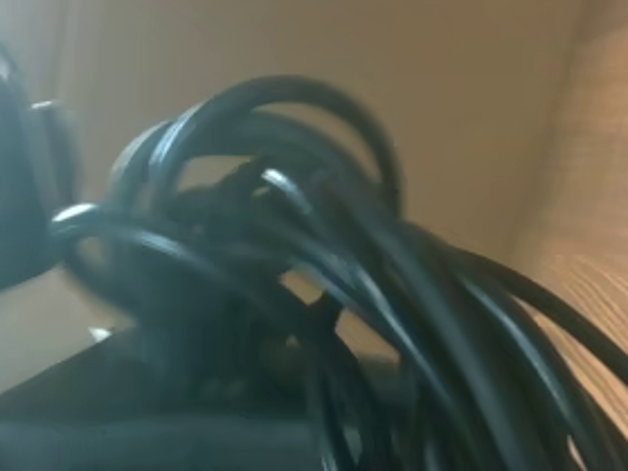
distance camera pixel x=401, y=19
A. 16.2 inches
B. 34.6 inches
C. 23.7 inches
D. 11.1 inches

B

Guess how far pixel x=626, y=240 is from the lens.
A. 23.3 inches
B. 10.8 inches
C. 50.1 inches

A

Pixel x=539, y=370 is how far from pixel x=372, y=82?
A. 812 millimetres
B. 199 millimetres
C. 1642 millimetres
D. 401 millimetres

A

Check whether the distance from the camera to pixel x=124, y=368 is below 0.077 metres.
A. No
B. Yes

A

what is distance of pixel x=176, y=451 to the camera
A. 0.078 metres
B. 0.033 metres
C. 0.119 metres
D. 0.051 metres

C

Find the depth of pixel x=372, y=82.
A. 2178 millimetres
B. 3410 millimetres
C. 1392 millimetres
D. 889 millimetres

D

